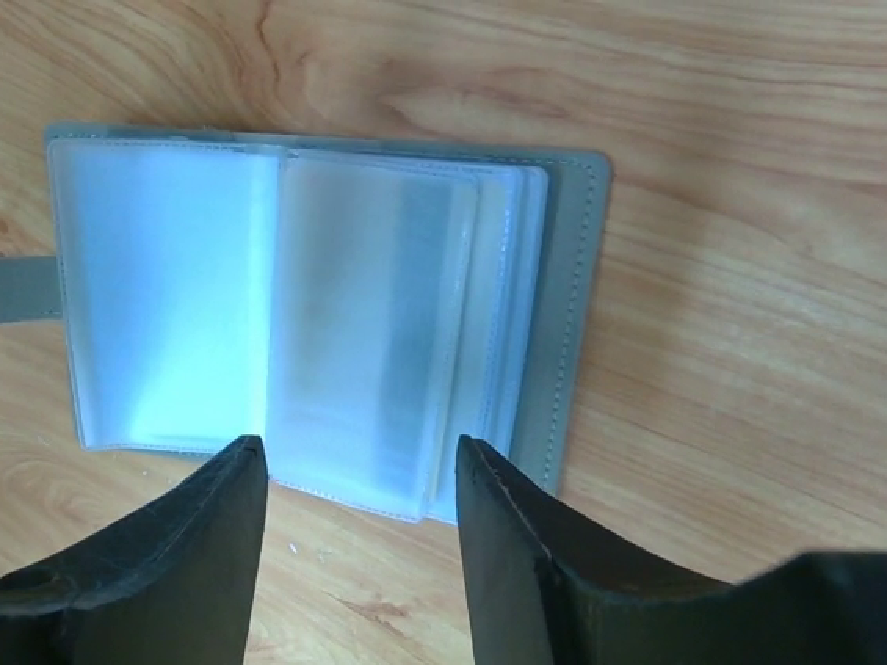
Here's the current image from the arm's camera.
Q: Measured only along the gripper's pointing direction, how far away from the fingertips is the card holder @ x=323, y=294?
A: 4.9 centimeters in the pointing direction.
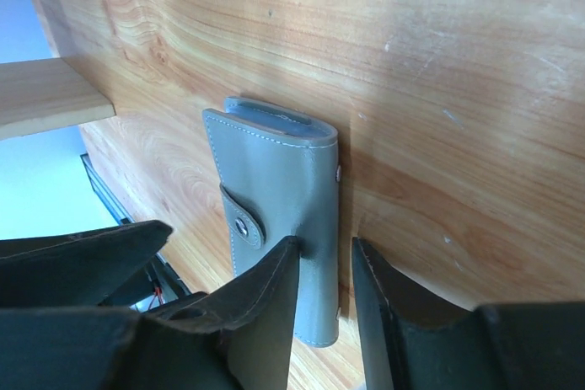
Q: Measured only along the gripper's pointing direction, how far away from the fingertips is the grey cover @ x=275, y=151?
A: 1.8 centimeters in the pointing direction.
